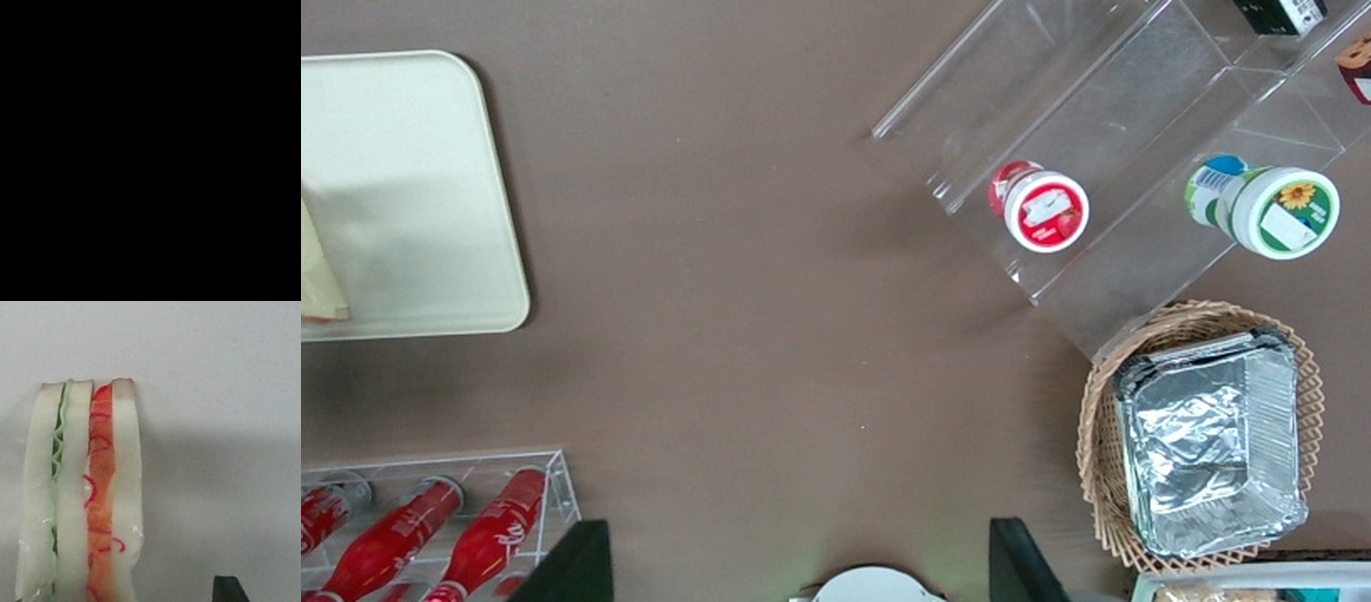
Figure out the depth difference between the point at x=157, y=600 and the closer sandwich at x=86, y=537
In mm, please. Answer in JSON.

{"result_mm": 80}

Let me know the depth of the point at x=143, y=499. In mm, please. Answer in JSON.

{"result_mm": 247}

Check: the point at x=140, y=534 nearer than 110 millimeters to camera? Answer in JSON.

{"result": false}

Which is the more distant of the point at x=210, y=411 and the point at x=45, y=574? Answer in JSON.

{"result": "point at x=210, y=411"}

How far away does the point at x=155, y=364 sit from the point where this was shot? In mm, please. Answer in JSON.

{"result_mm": 232}

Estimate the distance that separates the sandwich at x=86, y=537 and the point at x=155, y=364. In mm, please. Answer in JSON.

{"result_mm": 95}

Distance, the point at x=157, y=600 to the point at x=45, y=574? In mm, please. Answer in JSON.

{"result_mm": 104}

